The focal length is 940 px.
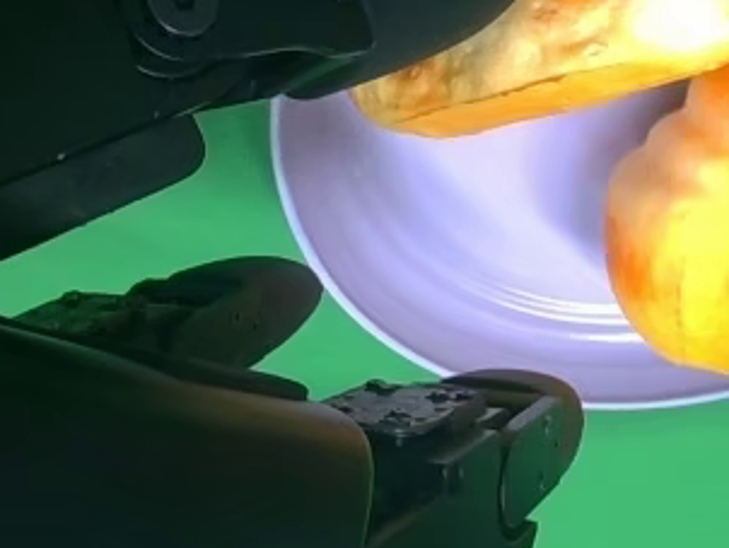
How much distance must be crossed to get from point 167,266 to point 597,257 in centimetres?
12.2

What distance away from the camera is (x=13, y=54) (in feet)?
0.246

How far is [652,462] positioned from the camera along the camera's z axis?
0.319 m

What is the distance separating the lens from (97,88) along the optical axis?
3.14 inches

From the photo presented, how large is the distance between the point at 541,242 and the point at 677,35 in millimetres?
110

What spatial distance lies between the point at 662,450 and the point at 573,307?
0.077 metres

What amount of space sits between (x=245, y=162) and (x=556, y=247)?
0.286 ft

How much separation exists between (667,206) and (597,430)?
4.96 inches

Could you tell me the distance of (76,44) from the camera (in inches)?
3.08

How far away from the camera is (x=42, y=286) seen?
0.279m

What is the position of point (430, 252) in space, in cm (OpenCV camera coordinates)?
(1.8, -0.6, 25.7)

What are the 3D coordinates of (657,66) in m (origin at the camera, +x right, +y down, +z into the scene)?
(0.050, -0.035, 0.155)

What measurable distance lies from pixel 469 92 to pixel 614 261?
0.077 meters

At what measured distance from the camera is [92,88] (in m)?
0.080

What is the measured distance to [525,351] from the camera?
27.1 centimetres

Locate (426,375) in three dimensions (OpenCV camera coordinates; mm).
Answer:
(20, 32, 298)

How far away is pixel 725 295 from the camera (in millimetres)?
206

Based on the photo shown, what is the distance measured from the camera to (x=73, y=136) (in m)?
0.079
